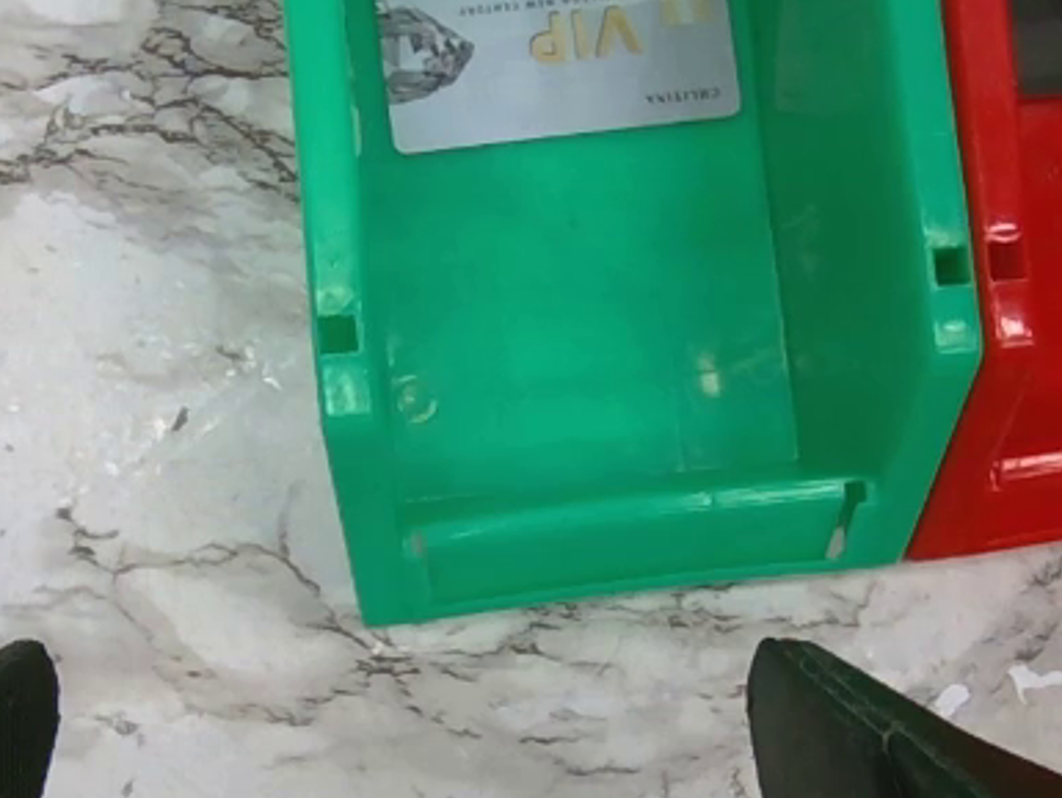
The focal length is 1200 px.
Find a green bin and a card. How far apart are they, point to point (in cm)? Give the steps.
Green bin: pixel (641, 225), depth ≈ 29.3 cm
Card: pixel (550, 17), depth ≈ 29.2 cm
Difference across the image ≈ 5.5 cm
Depth difference = 29.3 − 29.2 = 0.1 cm
Total distance = √(difference across the image² + depth difference²) = √(5.5² + 0.1²) = 5.5 cm
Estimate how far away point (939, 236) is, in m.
0.217
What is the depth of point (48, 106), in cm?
28.9
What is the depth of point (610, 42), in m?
0.292
